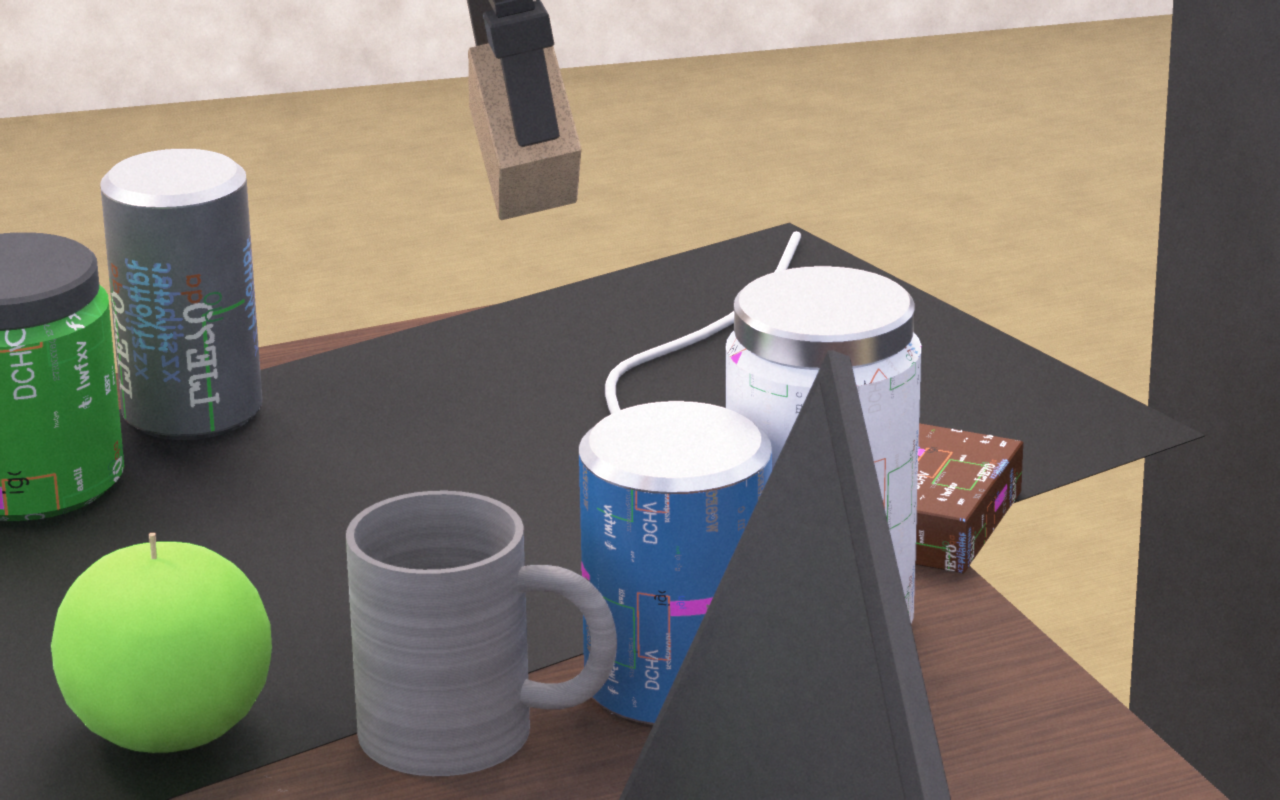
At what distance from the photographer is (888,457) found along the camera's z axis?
123.1 centimetres

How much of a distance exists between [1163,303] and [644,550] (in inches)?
26.15

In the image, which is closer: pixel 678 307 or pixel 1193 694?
pixel 678 307

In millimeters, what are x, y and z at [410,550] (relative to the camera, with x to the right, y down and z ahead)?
(-89, 58, 1223)

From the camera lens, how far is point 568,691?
119.9cm

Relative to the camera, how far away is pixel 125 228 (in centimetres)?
141.7

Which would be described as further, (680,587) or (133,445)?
(133,445)

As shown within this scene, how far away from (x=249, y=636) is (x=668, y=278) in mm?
487

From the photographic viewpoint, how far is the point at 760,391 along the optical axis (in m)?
1.221

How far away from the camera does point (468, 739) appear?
1191 mm

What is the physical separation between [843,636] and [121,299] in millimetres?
623

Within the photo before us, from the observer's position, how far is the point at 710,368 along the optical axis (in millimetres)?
1524

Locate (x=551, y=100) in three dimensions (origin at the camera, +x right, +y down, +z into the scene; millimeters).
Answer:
(-34, -116, 1218)

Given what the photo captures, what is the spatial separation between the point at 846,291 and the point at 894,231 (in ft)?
8.373

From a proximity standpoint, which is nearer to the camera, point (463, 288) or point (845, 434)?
point (845, 434)

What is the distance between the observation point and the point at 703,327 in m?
1.568

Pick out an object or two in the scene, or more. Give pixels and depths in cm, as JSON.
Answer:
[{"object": "can", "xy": [182, 293], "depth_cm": 142.4}]

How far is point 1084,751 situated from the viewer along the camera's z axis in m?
1.207
